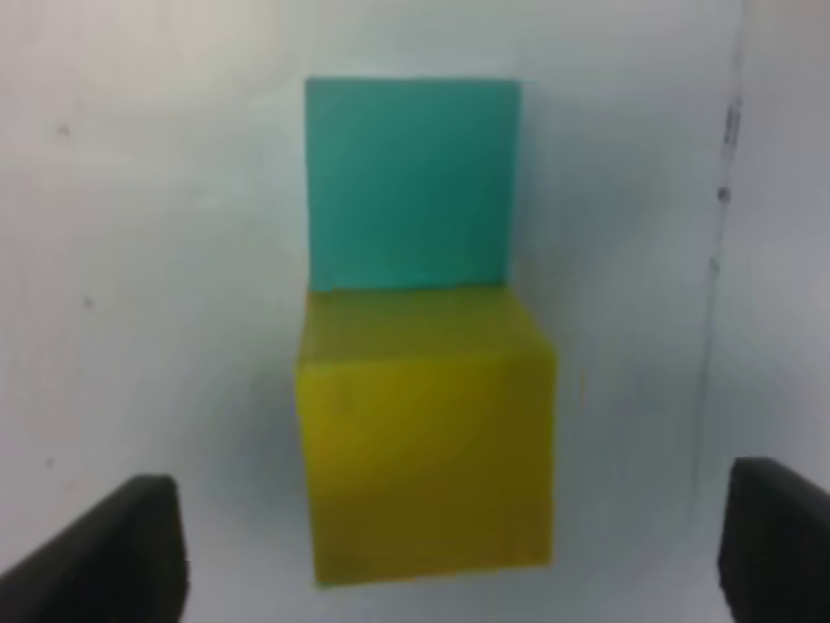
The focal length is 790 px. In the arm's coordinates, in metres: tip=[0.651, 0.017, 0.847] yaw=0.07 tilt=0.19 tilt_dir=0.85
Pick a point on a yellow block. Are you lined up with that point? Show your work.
Yellow block: pixel (428, 440)
Going straight down, the gripper lands at: (420, 473)
Offset right in the picture: about 0.001 m
Offset up in the picture: about 0.005 m
Picture right, in the arm's axes = (cos(yaw), sin(yaw)) = (cos(0.07), sin(0.07)) = (0.998, 0.070)
Picture up, in the arm's axes = (-sin(yaw), cos(yaw)) = (-0.070, 0.998)
Move = offset right * picture right + offset up * picture up = 0.001 * (0.998, 0.070) + 0.005 * (-0.070, 0.998) = (0.001, 0.005) m
Target = tip + move = (0.651, 0.017) + (0.001, 0.005) = (0.652, 0.022) m
Distance to move = sqrt(0.001^2 + 0.005^2) = 0.005 m
Lined up (within 0.02 m)? 0.005 < 0.02, so yes
